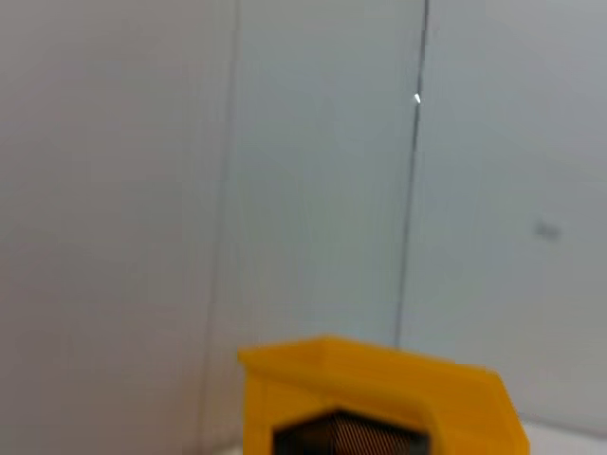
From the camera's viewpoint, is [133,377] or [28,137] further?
[133,377]

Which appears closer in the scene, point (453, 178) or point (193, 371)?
point (193, 371)

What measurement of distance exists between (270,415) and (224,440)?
0.130 m

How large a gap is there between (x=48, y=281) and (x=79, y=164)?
0.290 ft

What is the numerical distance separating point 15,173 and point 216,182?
0.625 ft

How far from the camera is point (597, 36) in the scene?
74.6 cm

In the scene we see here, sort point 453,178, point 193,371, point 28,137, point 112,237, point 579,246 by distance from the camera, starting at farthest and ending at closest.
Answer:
1. point 453,178
2. point 579,246
3. point 193,371
4. point 112,237
5. point 28,137

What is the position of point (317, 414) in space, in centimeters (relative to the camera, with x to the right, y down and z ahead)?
(1.3, 11.9, 37.3)

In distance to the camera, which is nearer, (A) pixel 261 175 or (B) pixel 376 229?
(A) pixel 261 175

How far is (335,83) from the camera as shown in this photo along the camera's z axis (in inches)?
27.41

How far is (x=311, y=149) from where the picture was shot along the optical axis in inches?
26.23

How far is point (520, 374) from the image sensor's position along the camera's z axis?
768mm

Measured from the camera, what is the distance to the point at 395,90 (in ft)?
2.678

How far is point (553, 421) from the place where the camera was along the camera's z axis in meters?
0.744

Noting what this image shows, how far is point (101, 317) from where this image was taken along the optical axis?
0.457 meters

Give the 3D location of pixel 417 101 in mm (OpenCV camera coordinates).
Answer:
(180, -192, 867)

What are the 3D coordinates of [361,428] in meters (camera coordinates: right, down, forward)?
(0.042, 0.130, 0.378)

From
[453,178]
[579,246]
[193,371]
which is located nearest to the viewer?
[193,371]

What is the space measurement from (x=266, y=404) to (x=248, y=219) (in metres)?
0.191

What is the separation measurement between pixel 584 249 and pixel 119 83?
59.1 cm

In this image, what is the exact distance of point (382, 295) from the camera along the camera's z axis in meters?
0.826

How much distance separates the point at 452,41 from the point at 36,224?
0.656 metres

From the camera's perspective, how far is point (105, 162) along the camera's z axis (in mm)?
451
